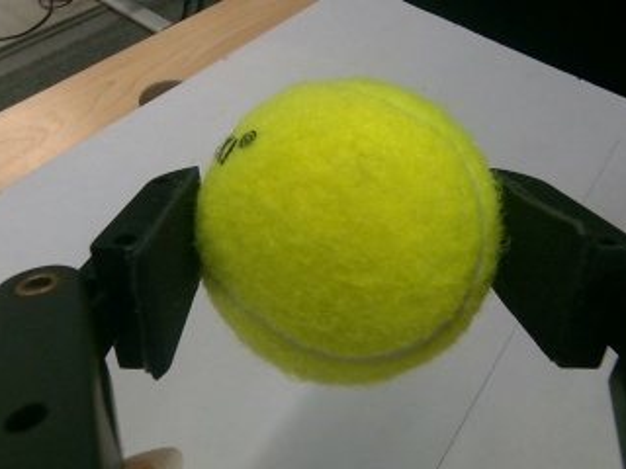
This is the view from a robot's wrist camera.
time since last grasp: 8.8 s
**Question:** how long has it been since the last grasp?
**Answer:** it's been 8.8 s since the last grasp.

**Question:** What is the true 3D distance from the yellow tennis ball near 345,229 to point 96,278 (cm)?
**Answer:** About 4.7 centimetres

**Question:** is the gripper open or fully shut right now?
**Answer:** it's partly open, with its jaws closed around the ball.

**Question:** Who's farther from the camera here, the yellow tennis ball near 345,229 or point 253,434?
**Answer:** Point 253,434

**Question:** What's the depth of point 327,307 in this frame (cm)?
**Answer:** About 8.5 centimetres

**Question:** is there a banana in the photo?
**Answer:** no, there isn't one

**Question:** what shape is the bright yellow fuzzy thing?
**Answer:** it's round, like a sphere.

